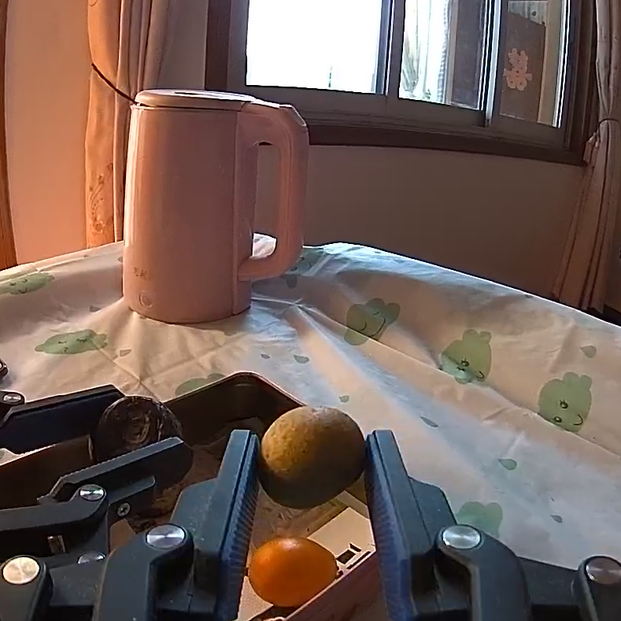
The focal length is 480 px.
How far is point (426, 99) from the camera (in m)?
1.526
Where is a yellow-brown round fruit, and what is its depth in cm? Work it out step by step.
Pixel: (312, 449)
Endpoints: (261, 456), (364, 460)
Size in the image = √((364 - 261)² + (460 - 456)²) = 103 px
True size ≈ 2.4 cm
Depth = focal length × true size / size in the image = 480 × 2.4 / 103 = 11.2 cm
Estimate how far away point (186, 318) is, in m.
0.453
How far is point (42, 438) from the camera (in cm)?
15.7
